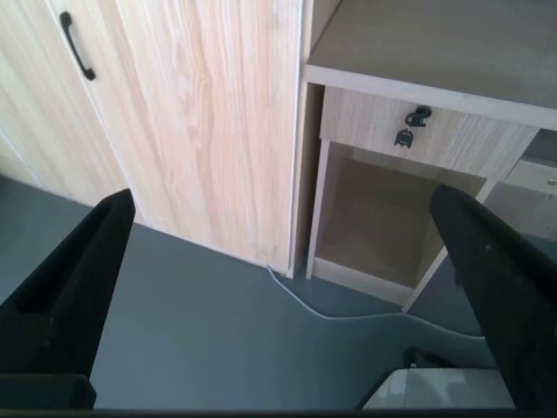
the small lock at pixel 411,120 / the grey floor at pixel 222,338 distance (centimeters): 72
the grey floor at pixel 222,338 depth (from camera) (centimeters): 99
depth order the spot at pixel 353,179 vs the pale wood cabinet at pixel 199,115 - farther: spot at pixel 353,179
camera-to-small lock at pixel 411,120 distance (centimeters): 59
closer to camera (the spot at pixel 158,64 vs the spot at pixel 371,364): spot at pixel 158,64
